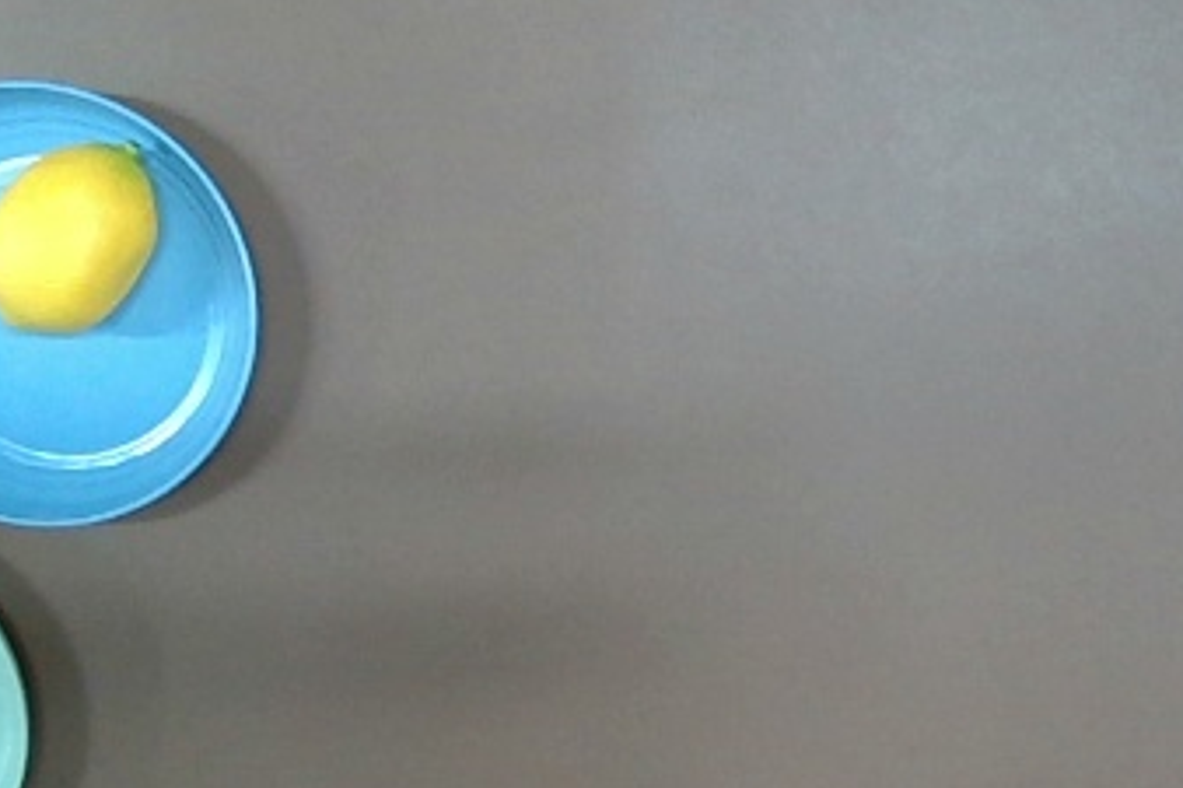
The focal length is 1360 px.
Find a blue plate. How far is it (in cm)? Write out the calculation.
Position in the image: (26, 429)
Edge pixels: (35, 82), (35, 523)
Apparent size = 523 - 82 = 441 px
Real size ≈ 19.9 cm
Distance = focal length × real size / apparent size = 1360 × 19.9 / 441 = 61.4 cm
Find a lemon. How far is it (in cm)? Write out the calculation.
Position in the image: (64, 246)
Edge pixels: (66, 148), (66, 330)
Apparent size = 330 - 148 = 182 px
Real size ≈ 7.6 cm
Distance = focal length × real size / apparent size = 1360 × 7.6 / 182 = 56.8 cm
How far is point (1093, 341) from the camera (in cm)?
63.7
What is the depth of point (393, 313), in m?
0.63
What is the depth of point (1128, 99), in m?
0.62
